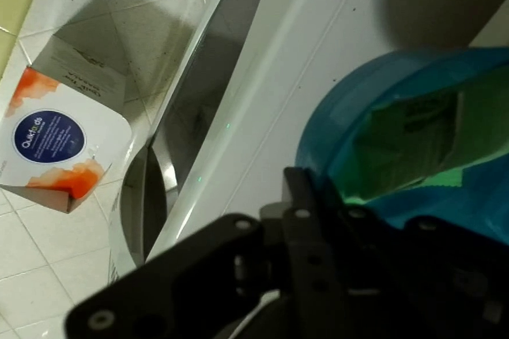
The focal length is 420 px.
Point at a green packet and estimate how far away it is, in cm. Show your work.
Position in the image: (437, 131)
Endpoints: (448, 86), (474, 164)
Size in pixels = √((474 − 448)² + (164 − 86)²) = 82 px
Real size ≈ 2.9 cm
Distance = focal length × real size / size in pixels = 420 × 2.9 / 82 = 14.9 cm
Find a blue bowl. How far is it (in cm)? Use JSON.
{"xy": [506, 195], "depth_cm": 19.4}
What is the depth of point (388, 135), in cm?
15.2
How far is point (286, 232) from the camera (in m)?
0.117
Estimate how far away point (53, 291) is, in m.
0.671
